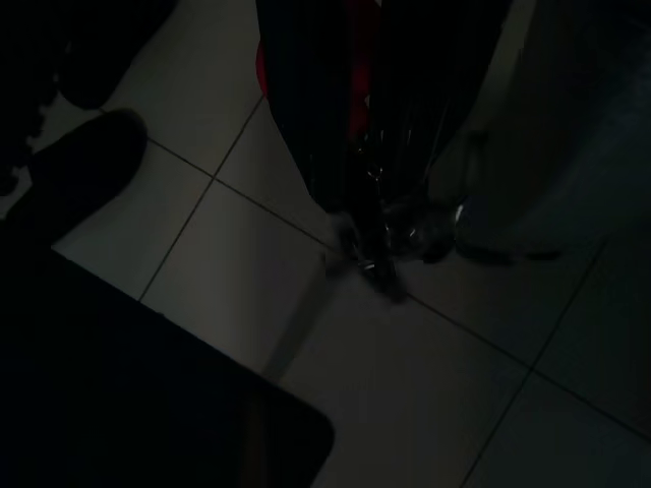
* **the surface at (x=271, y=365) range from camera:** 67 cm
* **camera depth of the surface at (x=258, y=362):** 67 cm
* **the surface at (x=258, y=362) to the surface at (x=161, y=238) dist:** 26 cm
